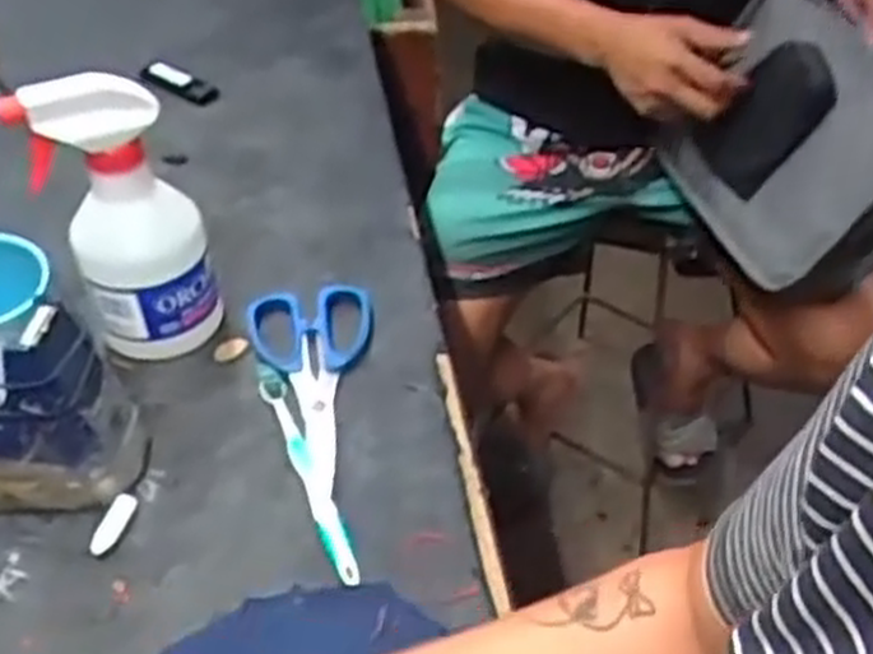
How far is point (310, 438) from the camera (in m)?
0.623
